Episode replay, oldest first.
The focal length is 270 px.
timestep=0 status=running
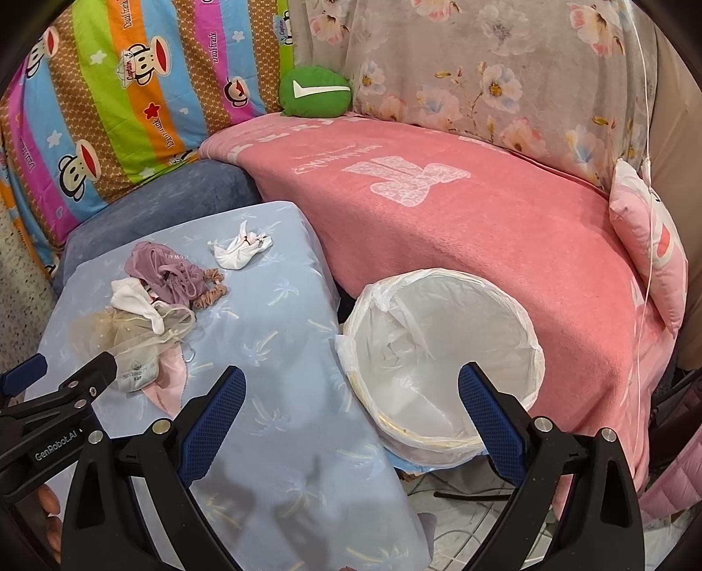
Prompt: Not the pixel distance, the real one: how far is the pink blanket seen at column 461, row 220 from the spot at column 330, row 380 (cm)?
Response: 34.0 centimetres

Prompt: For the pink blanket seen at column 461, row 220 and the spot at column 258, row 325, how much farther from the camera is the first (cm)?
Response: 10.0 centimetres

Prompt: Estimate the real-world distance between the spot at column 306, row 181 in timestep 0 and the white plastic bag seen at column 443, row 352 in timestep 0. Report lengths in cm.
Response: 45.1 centimetres

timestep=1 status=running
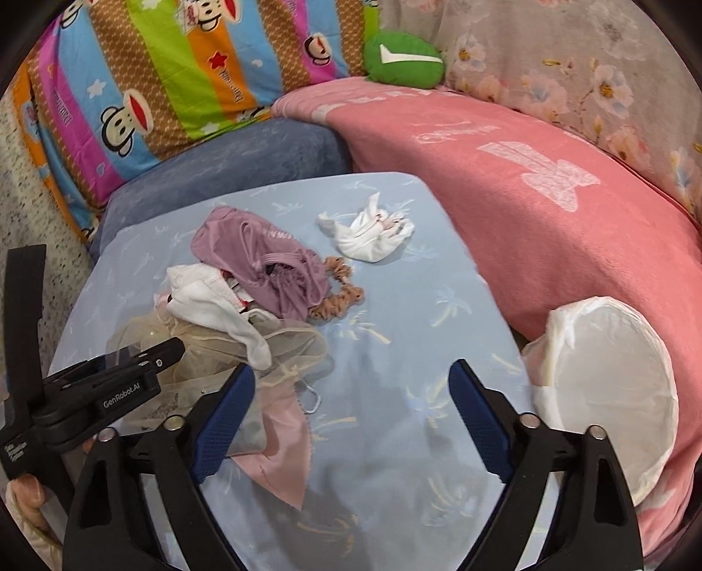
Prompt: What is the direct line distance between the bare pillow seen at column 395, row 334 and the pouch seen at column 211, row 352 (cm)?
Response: 15.8 centimetres

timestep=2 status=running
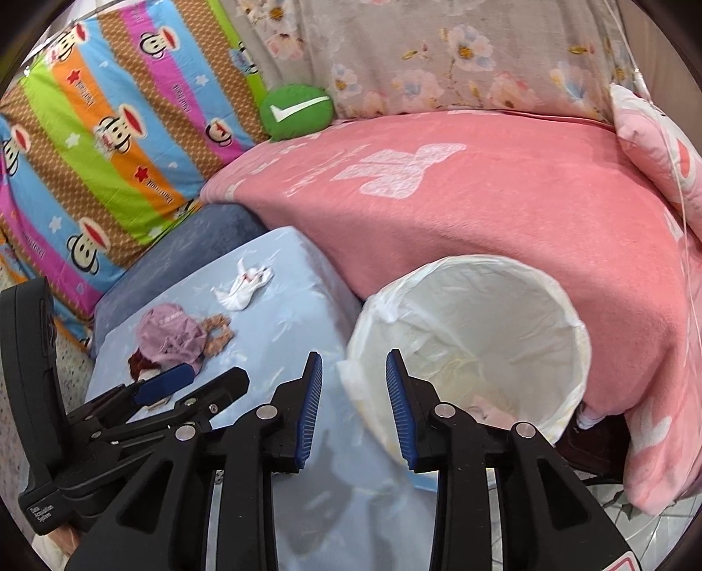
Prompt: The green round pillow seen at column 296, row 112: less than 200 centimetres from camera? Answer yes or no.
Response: yes

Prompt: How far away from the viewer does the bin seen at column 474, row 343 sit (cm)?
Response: 39.6 centimetres

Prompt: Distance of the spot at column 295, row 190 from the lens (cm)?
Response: 57.0 centimetres

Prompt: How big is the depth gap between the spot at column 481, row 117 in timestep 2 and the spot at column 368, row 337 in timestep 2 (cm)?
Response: 33.9 centimetres

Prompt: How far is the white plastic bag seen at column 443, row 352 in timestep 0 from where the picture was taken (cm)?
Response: 46.3 centimetres

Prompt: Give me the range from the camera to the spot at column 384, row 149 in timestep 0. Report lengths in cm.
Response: 67.7 centimetres

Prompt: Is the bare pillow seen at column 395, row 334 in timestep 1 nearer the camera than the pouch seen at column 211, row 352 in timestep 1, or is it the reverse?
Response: the pouch

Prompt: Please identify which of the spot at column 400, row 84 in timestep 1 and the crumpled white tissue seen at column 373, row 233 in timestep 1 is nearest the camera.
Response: the crumpled white tissue seen at column 373, row 233 in timestep 1

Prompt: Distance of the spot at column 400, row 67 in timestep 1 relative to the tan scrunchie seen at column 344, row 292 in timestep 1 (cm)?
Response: 111.3 centimetres

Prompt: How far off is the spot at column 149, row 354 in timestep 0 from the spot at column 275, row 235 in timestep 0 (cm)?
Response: 29.8 centimetres

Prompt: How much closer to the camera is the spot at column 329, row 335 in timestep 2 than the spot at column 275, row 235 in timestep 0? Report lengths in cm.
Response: 15.0 centimetres

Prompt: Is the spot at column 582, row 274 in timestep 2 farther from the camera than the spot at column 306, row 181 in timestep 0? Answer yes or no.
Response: no

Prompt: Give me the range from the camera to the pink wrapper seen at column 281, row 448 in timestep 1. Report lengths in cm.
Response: 17.7 centimetres

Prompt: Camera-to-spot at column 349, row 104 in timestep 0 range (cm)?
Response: 108.6 centimetres

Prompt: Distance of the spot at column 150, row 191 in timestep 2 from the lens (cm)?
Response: 80.3 centimetres

